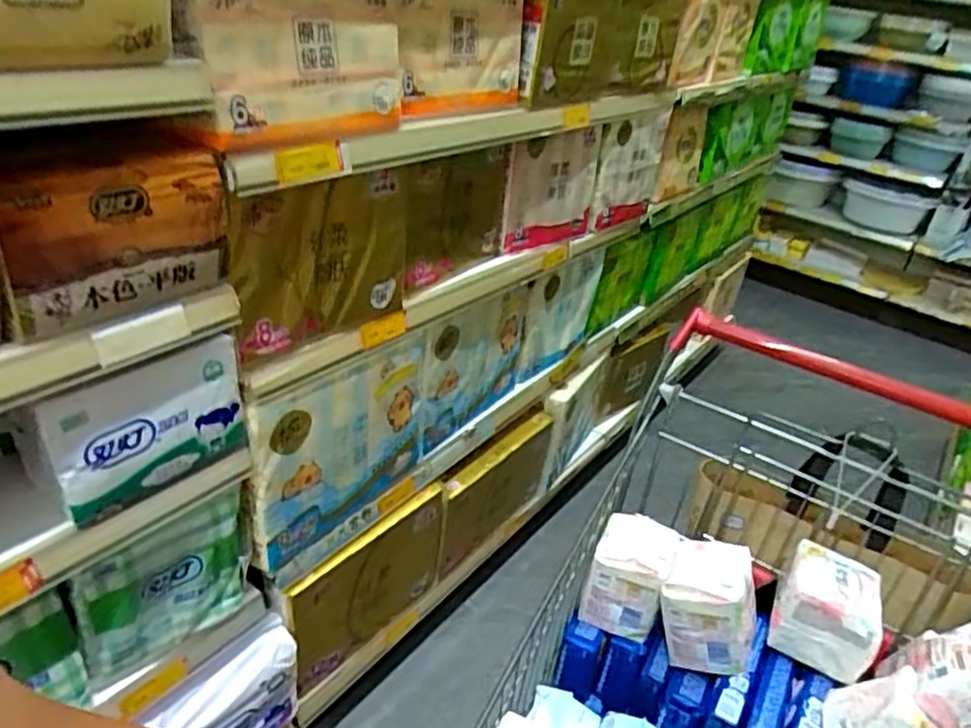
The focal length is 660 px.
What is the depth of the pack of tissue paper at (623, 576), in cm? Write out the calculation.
Edges: (647, 516), (609, 633)
Real size ≈ 15.6 cm
Size in pixels = sqrt((647 - 609)^2 + (633 - 516)^2) = 123 px
Distance = focal length * real size / size in pixels = 660 * 15.6 / 123 = 83.7 cm
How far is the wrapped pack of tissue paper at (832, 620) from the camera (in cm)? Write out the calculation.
Edges: (777, 587), (882, 639)
Real size ≈ 13.7 cm
Size in pixels = sqrt((882 - 777)^2 + (639 - 587)^2) = 117 px
Distance = focal length * real size / size in pixels = 660 * 13.7 / 117 = 77.3 cm
